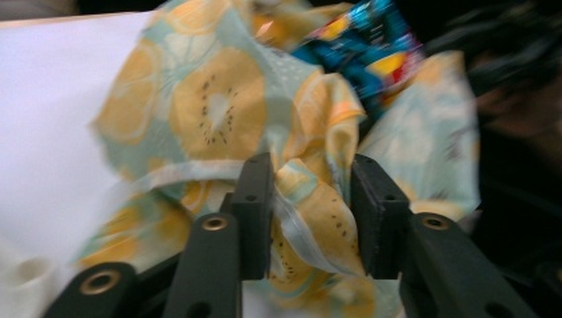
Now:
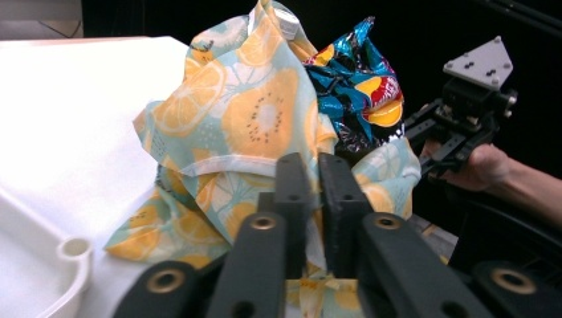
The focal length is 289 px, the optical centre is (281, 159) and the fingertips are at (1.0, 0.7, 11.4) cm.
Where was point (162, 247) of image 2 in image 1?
[141, 255]
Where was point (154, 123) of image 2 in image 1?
[103, 131]
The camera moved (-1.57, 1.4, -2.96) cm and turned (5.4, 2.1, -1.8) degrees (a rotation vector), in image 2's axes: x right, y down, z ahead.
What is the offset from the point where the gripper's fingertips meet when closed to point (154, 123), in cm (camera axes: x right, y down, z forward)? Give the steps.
Match in image 1: (103, 131)
Lens distortion: small
Corrected for the turn = (103, 131) rotated by (-5.4, -2.1, 1.8) degrees = (90, 152)
Parallax in x = 90 - 154 = -64 px
Pixels from centre = 90 - 281 = -191 px
Depth = (focal length · move right - pixels from centre · move ahead) / parallax = (289 · (-1.57) - (-191) · (-2.96)) / (-64) = (-453.73 - 565.36) / (-64) = -1019.09 / (-64) = 15.9 cm
Right of the camera = (x - centre x) · depth / focal length = (154 - 281) · 15.9 / 289 = -7.0 cm
Down from the camera = (y - centre y) · depth / focal length = (123 - 159) · 15.9 / 289 = -2.0 cm
From the fingertips = (right, down, depth) - fingertips = (-7.0, -2.0, 15.9) - (1.0, 0.7, 11.4) = (-8.0, -2.7, 4.5) cm
Between the fingers? no
